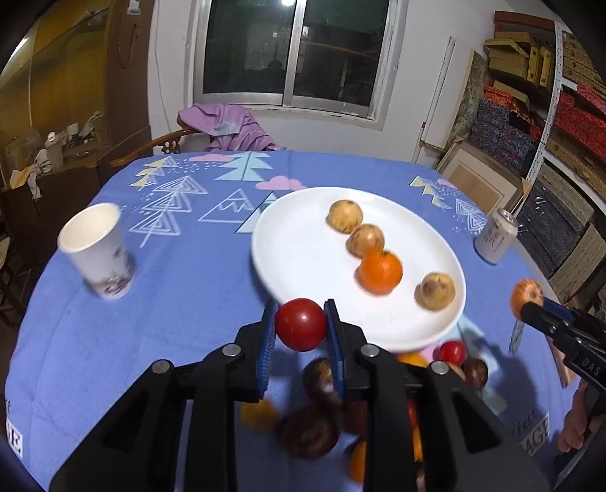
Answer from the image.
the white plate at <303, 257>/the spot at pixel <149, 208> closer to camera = white plate at <303, 257>
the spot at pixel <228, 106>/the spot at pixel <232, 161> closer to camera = spot at pixel <232, 161>
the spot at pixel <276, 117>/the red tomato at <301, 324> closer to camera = red tomato at <301, 324>
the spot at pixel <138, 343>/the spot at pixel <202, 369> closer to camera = spot at pixel <202, 369>
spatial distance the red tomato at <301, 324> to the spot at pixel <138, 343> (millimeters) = 167
